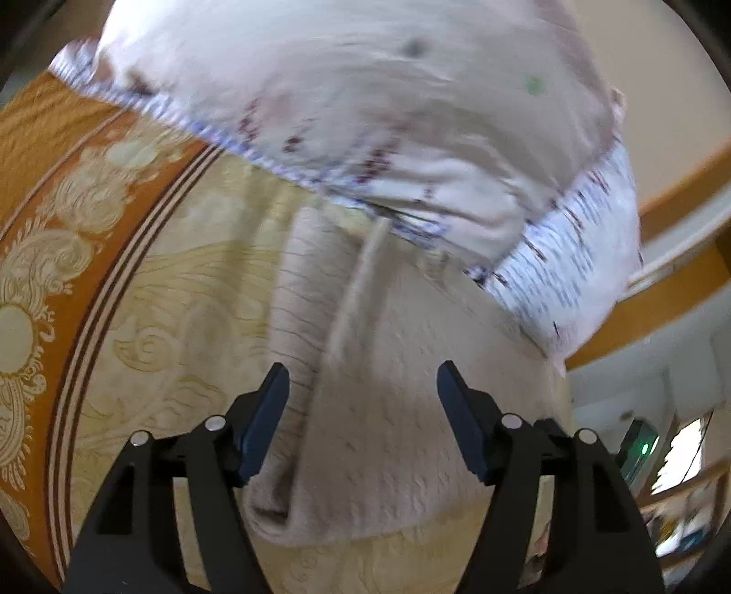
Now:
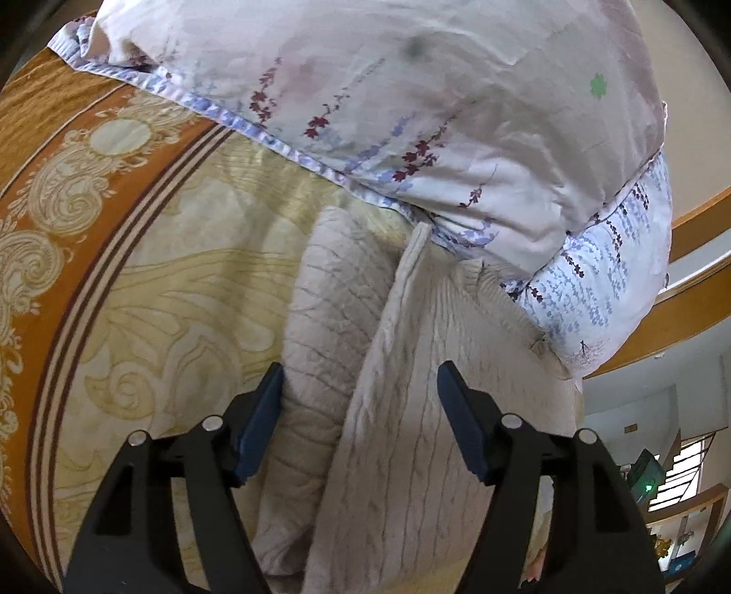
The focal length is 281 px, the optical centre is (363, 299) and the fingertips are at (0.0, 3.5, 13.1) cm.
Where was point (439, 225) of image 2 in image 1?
[400, 220]
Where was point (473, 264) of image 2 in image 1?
[435, 253]
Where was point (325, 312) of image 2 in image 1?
[303, 287]
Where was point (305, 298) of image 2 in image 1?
[288, 277]
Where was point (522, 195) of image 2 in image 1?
[473, 189]
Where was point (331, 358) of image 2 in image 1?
[309, 322]
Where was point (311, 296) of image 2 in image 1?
[293, 276]
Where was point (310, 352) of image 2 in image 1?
[292, 317]
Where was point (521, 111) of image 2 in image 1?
[462, 117]
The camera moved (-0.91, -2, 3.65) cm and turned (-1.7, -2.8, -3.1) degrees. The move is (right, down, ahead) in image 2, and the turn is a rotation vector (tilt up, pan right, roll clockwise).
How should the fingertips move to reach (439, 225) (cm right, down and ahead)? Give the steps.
Same point in image 1: (400, 220)
Lens distortion: too large to triangulate
Depth ≈ 23.9 cm
Right of the camera ≈ 6.7 cm
Down from the camera ≈ -6.5 cm
Offset = (right, down, depth) − fingertips = (6.7, -6.5, 23.9) − (0.0, 3.5, 13.1) = (6.7, -10.0, 10.8) cm
Would closing now pinch that exact spot? no
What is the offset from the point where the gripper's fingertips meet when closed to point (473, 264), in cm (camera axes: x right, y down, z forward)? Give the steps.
Same point in image 1: (435, 253)
Lens distortion: too large to triangulate
Depth ≈ 24.1 cm
Right of the camera ≈ 10.0 cm
Down from the camera ≈ -3.2 cm
Offset = (right, down, depth) − fingertips = (10.0, -3.2, 24.1) − (0.0, 3.5, 13.1) = (10.0, -6.7, 11.0) cm
Would closing now pinch that exact spot? no
